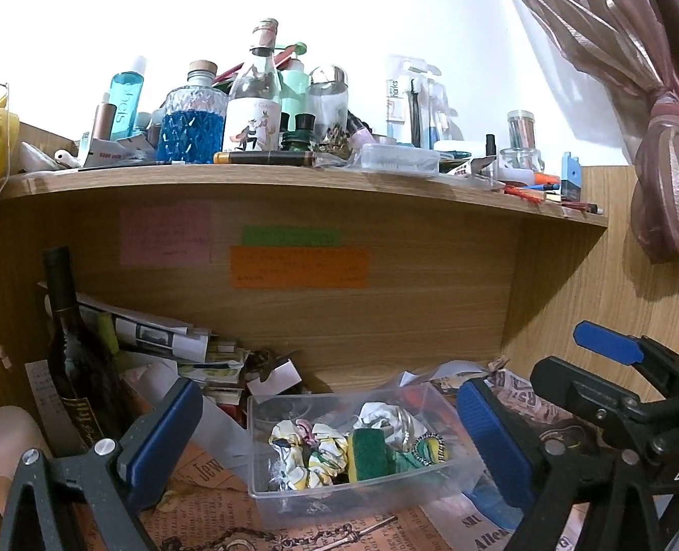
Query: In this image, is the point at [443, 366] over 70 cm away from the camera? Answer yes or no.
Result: no
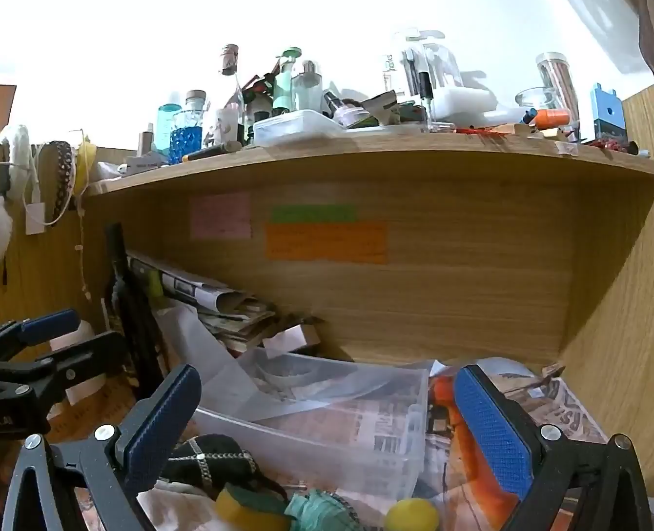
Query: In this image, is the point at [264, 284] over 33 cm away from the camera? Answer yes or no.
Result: yes
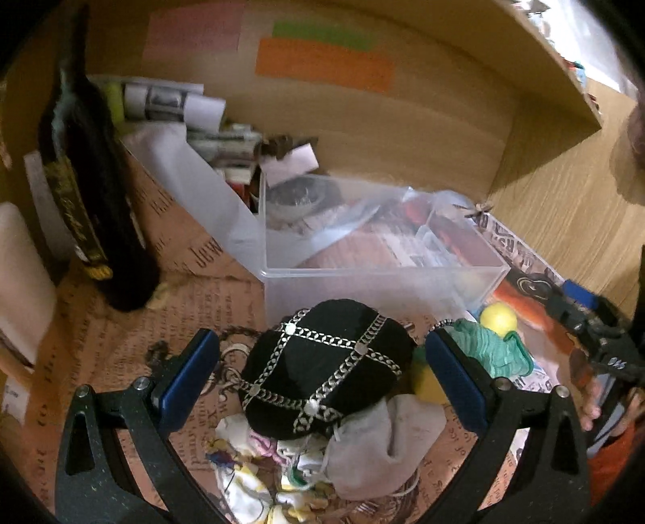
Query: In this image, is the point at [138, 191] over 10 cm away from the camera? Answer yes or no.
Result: yes
